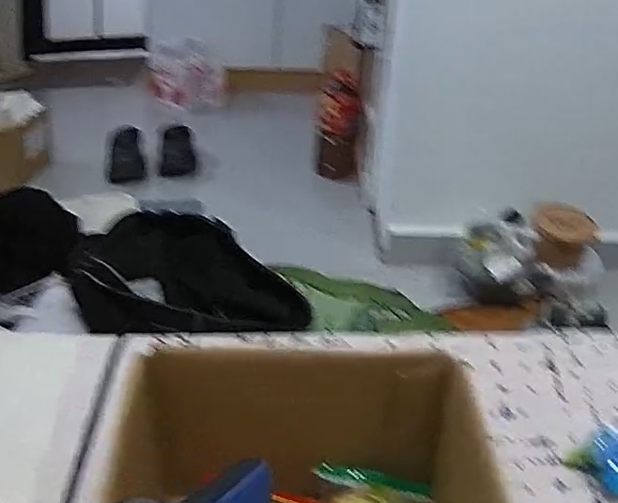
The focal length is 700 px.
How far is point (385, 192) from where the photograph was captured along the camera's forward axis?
151.7 centimetres

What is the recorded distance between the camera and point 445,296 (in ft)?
4.557

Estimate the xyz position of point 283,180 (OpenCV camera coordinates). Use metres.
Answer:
(-0.071, -0.186, 1.860)

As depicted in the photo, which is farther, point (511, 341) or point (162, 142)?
point (162, 142)

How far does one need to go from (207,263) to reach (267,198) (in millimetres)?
659

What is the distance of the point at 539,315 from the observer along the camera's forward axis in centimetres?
117.9

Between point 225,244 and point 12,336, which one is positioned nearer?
point 12,336

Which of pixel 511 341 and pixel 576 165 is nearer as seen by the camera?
pixel 511 341

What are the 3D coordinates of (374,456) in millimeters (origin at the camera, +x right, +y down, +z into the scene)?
(32, 105, 348)

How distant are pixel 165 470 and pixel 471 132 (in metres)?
1.221

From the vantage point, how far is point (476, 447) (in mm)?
285

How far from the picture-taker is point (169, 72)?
2352mm

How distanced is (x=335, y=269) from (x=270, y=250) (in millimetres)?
161

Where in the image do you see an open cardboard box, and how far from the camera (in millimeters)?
[467,428], 298 millimeters

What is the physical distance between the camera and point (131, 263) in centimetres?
103.8

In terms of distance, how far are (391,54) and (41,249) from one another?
0.811m

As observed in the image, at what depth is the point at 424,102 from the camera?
141.4cm

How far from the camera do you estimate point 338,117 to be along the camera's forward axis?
5.808ft
